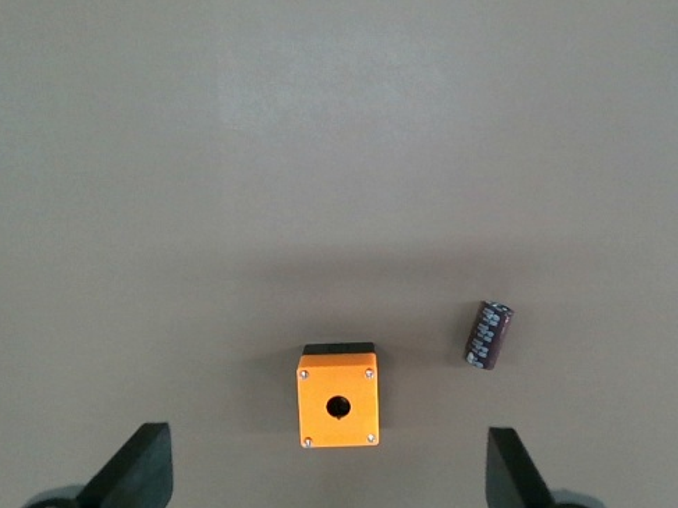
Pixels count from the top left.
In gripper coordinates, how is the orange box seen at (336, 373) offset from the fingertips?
left by 0.016 meters, down by 0.093 meters, forward by 0.313 meters
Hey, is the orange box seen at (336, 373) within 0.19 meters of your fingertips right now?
nope
